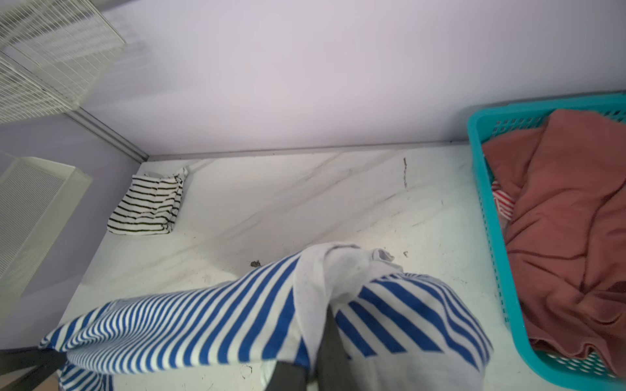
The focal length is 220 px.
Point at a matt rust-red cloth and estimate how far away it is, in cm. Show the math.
Location: (569, 220)
Opposite edges: (553, 111), (553, 354)
Apparent size = 354 - 111 = 243 px
Actual size ≈ 30.7 cm
Distance from the camera = focal length * actual size / apparent size = 220 * 30.7 / 243 = 27.8 cm
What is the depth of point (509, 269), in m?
0.266
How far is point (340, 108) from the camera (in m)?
0.466
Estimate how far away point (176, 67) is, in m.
0.441
